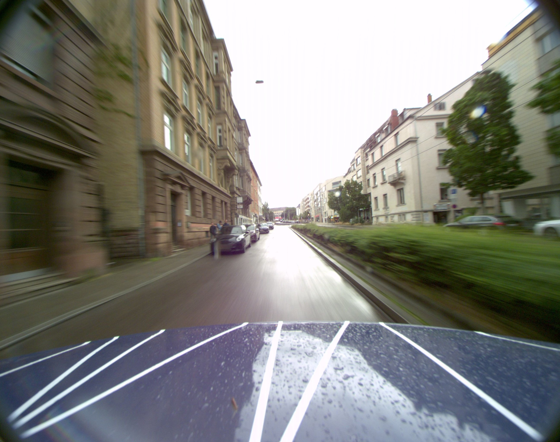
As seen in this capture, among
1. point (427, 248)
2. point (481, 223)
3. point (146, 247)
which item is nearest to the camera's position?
point (427, 248)

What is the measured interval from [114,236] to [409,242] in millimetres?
11080

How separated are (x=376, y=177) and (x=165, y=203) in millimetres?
35629

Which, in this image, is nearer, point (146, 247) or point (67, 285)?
point (67, 285)

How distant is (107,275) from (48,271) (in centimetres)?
164

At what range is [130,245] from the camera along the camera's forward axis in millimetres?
8735

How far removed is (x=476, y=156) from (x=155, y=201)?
2172 centimetres

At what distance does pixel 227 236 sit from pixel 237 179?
60.9ft

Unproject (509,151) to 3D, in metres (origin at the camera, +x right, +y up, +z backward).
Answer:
(16.75, 5.23, -14.39)

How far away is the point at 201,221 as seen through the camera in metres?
13.7

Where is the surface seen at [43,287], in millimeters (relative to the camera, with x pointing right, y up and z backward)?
(-5702, -1547, -4730)

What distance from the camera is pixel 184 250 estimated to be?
11.0 meters

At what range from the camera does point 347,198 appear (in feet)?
145

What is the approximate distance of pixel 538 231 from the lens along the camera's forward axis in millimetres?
10582

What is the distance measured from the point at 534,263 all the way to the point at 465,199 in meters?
30.8

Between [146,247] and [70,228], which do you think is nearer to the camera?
[70,228]

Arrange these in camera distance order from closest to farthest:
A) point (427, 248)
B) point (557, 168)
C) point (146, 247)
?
point (427, 248) < point (146, 247) < point (557, 168)

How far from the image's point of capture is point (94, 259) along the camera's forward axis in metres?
5.79

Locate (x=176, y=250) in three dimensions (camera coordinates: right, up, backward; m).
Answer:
(-5.76, -1.51, -10.86)

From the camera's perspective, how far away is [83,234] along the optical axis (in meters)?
5.54

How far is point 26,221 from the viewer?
464 cm

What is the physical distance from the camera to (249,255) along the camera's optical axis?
10.0 metres

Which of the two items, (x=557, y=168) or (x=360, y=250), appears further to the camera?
(x=557, y=168)
